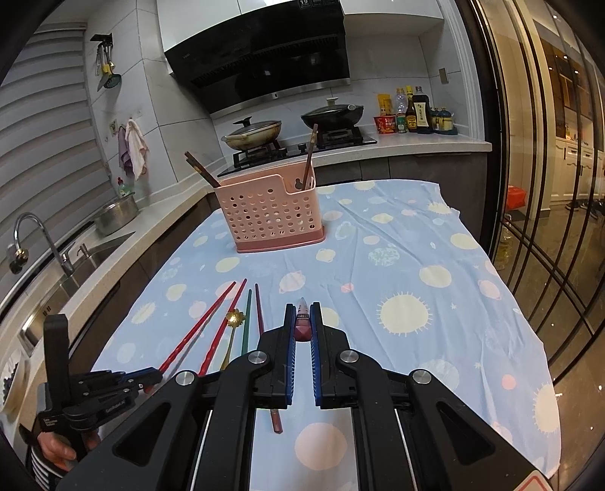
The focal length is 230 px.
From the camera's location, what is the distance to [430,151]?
78.6 cm

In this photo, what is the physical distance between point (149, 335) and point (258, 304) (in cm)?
20.6

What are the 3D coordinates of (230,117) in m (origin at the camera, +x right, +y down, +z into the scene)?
(-0.472, -0.884, 1.277)

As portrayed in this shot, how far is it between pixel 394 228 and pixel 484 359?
29.7 cm

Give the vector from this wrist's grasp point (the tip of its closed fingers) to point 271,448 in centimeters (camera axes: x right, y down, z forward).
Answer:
(-3.2, 14.4, 3.2)

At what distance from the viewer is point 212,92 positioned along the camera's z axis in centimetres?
106.5

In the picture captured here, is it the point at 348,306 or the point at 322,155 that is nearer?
the point at 348,306

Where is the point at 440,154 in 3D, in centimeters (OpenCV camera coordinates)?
(56.7, -41.4, 79.4)

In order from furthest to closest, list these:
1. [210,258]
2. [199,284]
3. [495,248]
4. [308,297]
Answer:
[495,248], [210,258], [199,284], [308,297]

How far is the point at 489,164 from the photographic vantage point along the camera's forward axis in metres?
0.771

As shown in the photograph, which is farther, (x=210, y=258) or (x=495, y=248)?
(x=495, y=248)

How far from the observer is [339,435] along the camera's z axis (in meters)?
0.163

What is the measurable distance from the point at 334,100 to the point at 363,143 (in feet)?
0.915

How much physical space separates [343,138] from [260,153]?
17.03 inches

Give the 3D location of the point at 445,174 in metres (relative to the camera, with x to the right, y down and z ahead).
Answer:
(0.609, -0.343, 0.840)

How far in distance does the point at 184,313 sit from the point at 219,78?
128.6 centimetres

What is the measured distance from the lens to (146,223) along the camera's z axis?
0.701 m

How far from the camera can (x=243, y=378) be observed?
67mm

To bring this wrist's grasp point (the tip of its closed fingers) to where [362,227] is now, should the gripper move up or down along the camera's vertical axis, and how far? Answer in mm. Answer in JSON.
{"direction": "up", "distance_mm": 90}

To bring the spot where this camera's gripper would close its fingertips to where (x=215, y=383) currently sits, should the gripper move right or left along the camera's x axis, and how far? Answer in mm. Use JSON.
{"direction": "left", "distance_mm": 33}

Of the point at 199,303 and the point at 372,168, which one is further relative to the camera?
the point at 372,168

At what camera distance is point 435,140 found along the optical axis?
0.814m

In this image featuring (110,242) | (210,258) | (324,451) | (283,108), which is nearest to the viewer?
(324,451)

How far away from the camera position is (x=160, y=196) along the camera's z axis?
99.0 centimetres

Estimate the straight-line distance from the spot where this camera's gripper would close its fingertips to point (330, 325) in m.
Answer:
0.160

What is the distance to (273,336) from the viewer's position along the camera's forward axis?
94 mm

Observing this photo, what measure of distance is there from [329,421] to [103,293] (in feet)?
1.893
